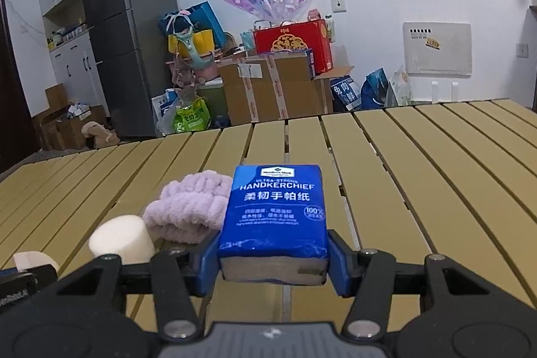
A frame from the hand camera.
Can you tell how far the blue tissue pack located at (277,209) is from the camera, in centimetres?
Around 14 cm.
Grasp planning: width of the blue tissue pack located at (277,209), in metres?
My estimate is 0.04 m.
